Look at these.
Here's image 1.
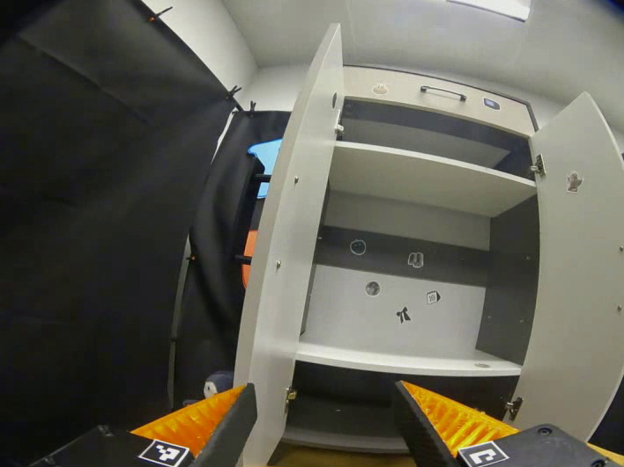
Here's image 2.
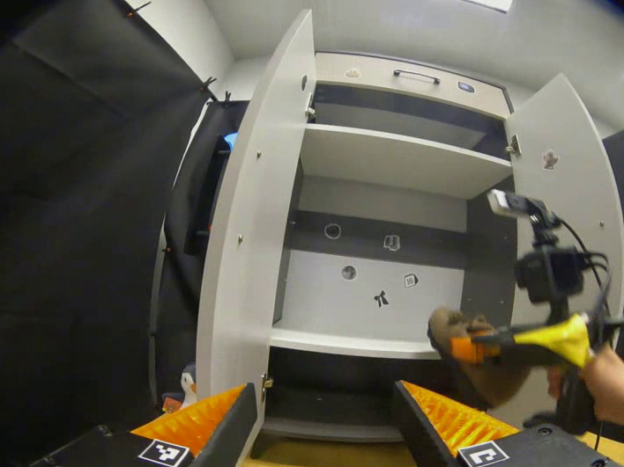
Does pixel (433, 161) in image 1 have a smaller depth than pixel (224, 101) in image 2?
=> yes
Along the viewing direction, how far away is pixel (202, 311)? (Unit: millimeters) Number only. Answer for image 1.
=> 1000
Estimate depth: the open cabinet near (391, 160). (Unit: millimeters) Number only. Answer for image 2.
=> 614
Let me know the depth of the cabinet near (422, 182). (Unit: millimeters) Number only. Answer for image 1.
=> 633
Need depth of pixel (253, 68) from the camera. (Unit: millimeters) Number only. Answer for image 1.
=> 2513
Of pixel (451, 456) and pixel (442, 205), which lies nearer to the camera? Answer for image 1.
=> pixel (451, 456)
